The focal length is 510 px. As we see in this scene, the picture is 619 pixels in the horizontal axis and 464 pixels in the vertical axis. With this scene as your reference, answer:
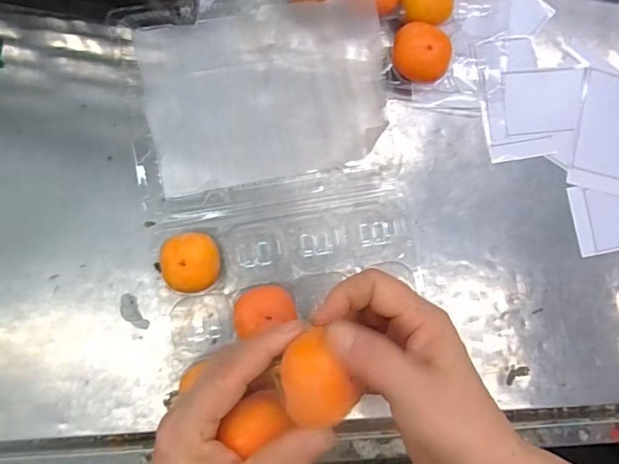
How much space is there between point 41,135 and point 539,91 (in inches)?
18.49

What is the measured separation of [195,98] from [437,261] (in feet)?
0.88

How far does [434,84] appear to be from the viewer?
45.3 centimetres

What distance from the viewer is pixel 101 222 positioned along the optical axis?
0.46 meters

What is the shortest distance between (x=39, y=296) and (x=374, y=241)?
0.30m

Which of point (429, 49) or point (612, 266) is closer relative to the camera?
point (429, 49)

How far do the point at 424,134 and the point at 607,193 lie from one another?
0.19 m

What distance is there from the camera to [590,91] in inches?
19.46

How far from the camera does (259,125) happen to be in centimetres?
44.1

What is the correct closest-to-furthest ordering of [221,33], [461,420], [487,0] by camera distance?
[461,420]
[221,33]
[487,0]

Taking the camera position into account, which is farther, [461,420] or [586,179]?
[586,179]

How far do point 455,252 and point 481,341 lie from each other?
3.34 inches

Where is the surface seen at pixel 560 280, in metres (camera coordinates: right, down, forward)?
(0.243, 0.046, 0.491)

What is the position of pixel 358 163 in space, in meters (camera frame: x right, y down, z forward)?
(0.045, -0.064, 0.465)

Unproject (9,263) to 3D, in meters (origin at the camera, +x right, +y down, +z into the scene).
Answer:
(-0.259, 0.027, 0.443)

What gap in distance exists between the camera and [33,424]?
0.44 meters

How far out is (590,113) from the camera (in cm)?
49.4

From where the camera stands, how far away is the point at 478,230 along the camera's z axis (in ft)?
1.61

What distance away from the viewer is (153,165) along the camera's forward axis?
0.43 m

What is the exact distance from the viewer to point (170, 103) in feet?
1.41

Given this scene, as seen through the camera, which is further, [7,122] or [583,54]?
[583,54]

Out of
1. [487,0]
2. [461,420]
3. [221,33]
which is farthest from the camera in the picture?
[487,0]

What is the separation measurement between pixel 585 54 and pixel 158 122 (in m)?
0.42
